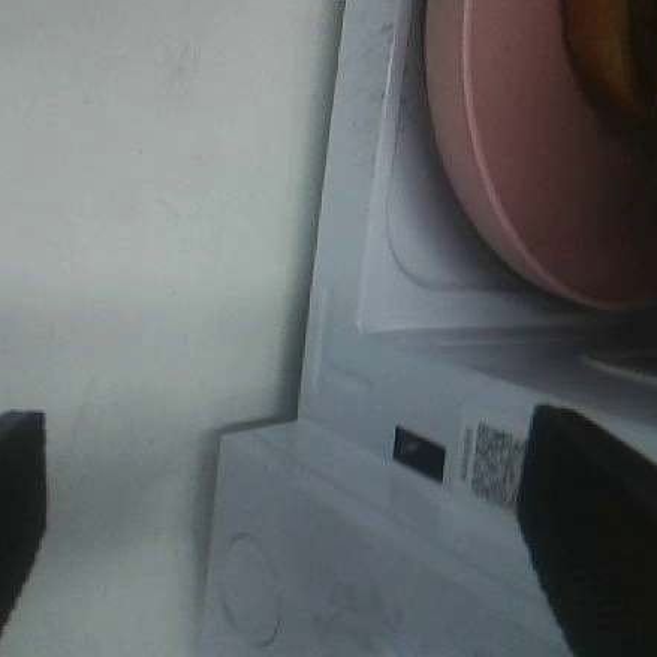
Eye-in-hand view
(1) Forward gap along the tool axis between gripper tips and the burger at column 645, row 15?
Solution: approx. 176 millimetres
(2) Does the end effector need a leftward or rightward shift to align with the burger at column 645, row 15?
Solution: right
